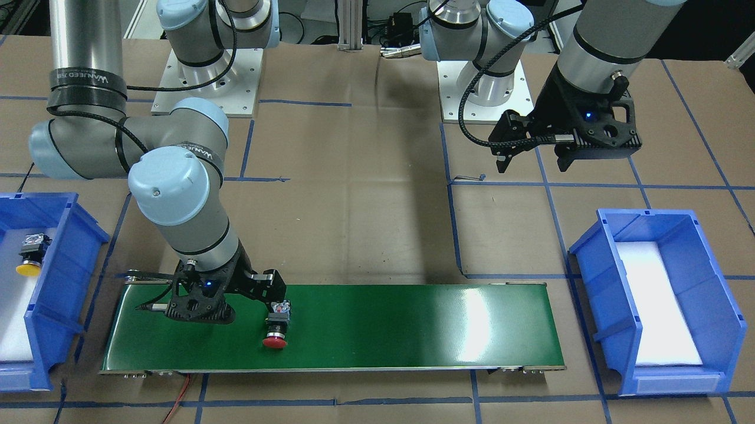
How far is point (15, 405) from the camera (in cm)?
70.2
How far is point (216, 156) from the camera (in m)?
0.50
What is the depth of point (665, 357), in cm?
77.1
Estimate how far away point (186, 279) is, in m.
0.60
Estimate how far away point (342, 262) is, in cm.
87.0
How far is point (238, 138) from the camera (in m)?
1.03
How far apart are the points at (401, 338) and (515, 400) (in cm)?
24.0
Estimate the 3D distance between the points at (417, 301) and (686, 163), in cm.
82.5
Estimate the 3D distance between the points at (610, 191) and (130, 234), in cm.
110.0
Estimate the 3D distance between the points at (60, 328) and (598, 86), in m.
0.91
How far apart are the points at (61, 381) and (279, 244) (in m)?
0.45
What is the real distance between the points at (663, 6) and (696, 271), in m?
0.65
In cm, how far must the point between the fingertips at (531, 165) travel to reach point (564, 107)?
14.7
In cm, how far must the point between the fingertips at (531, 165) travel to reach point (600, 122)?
17.2
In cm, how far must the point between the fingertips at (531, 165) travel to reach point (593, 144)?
17.6
